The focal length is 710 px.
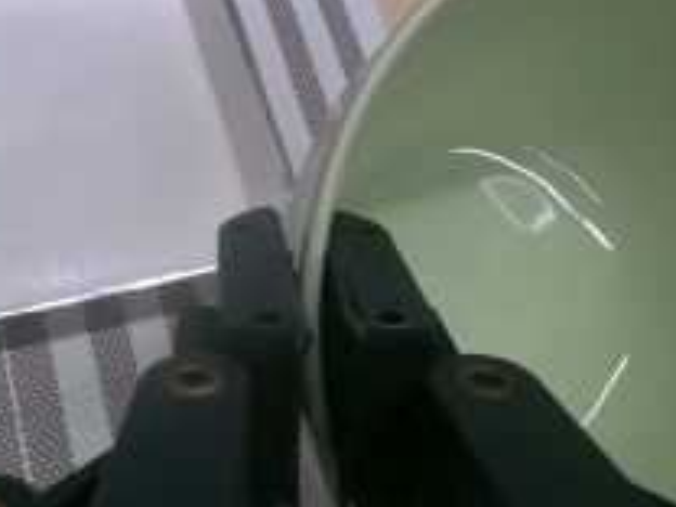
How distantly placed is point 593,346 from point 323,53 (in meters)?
0.14

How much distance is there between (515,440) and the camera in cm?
6.7

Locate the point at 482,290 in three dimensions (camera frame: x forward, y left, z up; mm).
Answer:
(188, -36, -9)

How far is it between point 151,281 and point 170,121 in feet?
0.20

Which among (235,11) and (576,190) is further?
(235,11)

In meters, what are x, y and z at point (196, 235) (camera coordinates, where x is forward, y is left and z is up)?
(0.217, 0.044, 0.006)

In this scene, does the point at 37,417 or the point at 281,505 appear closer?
the point at 281,505

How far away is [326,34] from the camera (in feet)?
0.89

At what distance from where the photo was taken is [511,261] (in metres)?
0.19

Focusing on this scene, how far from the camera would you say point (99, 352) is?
0.20 meters

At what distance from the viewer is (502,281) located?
0.19 meters

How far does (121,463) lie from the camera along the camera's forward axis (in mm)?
59

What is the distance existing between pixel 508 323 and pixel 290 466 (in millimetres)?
118

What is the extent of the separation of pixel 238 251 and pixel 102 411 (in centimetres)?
11.8

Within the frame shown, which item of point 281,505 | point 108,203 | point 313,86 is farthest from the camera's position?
point 313,86

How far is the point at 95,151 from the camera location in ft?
0.70

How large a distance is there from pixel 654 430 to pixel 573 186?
0.06 metres

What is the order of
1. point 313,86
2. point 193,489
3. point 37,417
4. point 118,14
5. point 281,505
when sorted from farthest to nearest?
point 313,86 > point 118,14 > point 37,417 > point 281,505 > point 193,489

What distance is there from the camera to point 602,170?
0.19 m

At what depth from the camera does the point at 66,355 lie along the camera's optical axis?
7.50 inches

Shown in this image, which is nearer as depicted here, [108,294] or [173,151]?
[108,294]

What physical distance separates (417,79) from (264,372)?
0.10m

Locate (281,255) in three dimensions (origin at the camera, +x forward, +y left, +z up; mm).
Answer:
(94, 8, 0)
